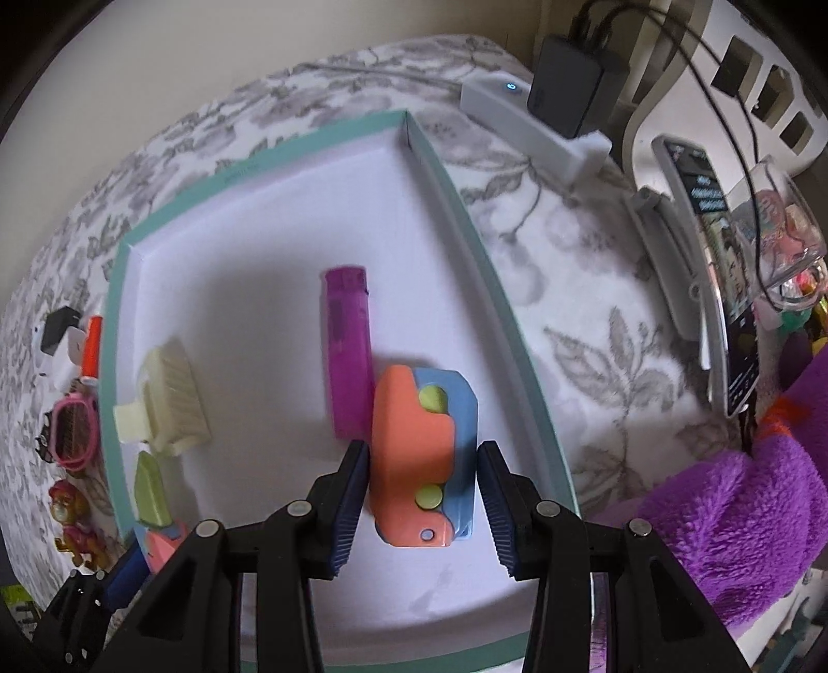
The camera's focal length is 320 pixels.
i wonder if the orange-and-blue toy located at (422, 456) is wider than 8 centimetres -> Nope
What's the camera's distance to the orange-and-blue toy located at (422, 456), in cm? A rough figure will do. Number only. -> 11
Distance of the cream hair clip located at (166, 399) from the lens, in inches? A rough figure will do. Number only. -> 4
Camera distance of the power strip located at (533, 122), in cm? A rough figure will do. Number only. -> 15
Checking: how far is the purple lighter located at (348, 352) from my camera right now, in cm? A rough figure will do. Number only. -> 14
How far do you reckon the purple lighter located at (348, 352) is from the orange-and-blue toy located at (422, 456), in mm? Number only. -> 56
